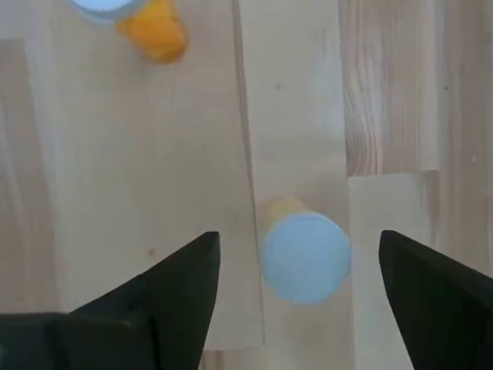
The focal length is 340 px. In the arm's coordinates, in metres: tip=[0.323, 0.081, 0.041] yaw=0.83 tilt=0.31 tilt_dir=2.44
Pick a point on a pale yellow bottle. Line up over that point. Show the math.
Pale yellow bottle: pixel (304, 254)
Spot straight below the gripper: (294, 241)
Gap right in the image ≈ 0.002 m
Gap up in the image ≈ -0.001 m
Image right, in the arm's axes = (cos(yaw), sin(yaw)) = (cos(0.83), sin(0.83)) = (0.675, 0.738)
Image up, in the arm's axes = (-sin(yaw), cos(yaw)) = (-0.738, 0.675)
Move = gap right × image right + gap up × image up = 0.002 × (0.675, 0.738) + (-0.001) × (-0.738, 0.675) = (0.002, 0.001) m
New position = tip + move = (0.323, 0.081) + (0.002, 0.001) = (0.325, 0.082) m
Length of the move = √(0.002² + 0.001²) = 0.002 m
Lined up before moving (within 0.02 m)? 0.002 < 0.02, so yes
